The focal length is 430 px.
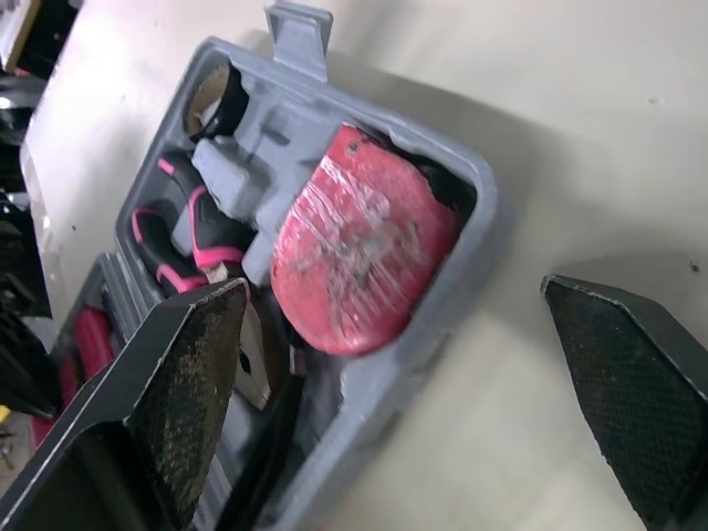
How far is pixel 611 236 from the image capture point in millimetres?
85

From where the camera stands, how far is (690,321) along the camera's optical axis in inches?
2.90

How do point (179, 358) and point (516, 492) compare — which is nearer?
point (179, 358)

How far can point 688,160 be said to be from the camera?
0.079m

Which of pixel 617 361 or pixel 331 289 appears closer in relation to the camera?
pixel 617 361

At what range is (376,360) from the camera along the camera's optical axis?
10.5cm

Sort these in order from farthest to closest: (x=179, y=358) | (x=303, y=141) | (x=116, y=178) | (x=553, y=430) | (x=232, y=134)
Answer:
1. (x=116, y=178)
2. (x=232, y=134)
3. (x=303, y=141)
4. (x=553, y=430)
5. (x=179, y=358)

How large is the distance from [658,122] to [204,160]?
0.526 ft

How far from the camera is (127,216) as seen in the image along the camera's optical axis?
22.9 cm

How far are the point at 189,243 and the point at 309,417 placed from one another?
109 millimetres

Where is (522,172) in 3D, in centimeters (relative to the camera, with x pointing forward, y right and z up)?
(9.8, 3.9, 2.1)

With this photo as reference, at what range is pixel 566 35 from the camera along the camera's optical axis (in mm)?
98

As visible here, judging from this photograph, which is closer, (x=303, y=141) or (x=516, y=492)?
(x=516, y=492)

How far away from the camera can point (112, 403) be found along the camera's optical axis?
0.055m

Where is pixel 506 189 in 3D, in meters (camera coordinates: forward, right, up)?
(0.099, 0.036, 0.017)

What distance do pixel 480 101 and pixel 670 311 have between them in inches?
2.54

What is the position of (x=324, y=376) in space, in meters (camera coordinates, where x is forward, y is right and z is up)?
(0.120, -0.008, -0.031)

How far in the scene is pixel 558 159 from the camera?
0.305 ft

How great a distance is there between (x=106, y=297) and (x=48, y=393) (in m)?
0.063

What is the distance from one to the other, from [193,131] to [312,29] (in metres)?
0.092

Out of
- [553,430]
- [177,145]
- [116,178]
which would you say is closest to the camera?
[553,430]

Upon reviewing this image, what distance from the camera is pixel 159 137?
21.9 cm

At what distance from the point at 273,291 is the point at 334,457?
0.057 metres
